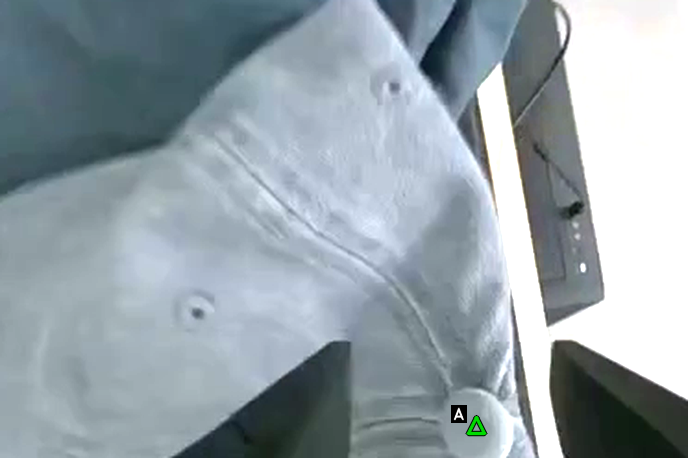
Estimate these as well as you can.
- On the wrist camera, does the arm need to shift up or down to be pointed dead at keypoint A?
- down
